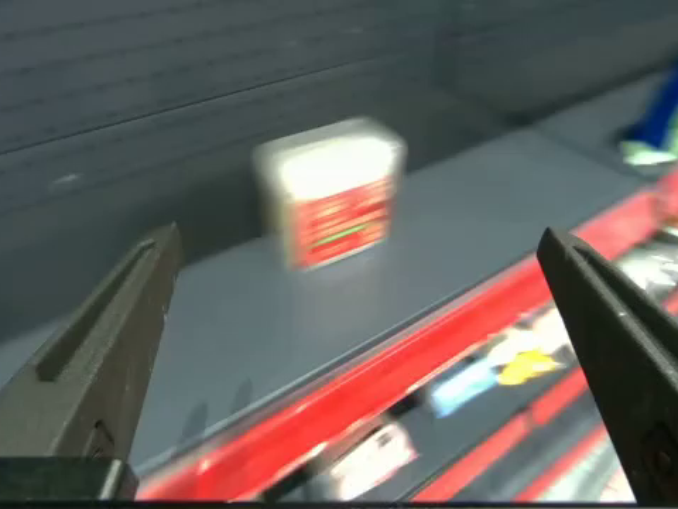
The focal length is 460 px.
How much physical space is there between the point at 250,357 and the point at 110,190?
26.8 centimetres

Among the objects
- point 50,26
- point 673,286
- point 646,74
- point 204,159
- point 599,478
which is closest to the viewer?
point 50,26

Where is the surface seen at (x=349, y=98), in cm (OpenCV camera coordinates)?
(1.2, -19.7, 58.8)

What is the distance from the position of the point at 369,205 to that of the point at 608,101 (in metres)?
0.438

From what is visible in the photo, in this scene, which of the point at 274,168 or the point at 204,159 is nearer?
the point at 274,168

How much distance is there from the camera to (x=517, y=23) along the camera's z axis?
2.280ft

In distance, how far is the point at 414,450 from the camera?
69.5cm

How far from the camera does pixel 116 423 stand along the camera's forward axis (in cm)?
8.8

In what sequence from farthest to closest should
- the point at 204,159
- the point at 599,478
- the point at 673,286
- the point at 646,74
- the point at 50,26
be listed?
the point at 599,478 → the point at 673,286 → the point at 646,74 → the point at 204,159 → the point at 50,26

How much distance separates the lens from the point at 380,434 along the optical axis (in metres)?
0.676

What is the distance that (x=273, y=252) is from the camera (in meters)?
0.407

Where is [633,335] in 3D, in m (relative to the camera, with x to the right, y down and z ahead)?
(0.056, 0.016, 0.090)

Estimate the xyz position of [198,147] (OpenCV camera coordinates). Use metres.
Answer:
(-0.158, -0.119, 0.514)

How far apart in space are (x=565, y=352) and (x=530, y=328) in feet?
0.256

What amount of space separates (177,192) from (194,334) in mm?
189

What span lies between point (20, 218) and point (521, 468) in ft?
3.569

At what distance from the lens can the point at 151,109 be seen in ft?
1.538

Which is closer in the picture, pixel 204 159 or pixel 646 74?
pixel 204 159

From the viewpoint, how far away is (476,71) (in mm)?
686

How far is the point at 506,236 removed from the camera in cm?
40.5

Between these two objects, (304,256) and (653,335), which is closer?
(653,335)

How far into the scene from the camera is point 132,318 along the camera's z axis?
9.6 centimetres

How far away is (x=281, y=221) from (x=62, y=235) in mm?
215
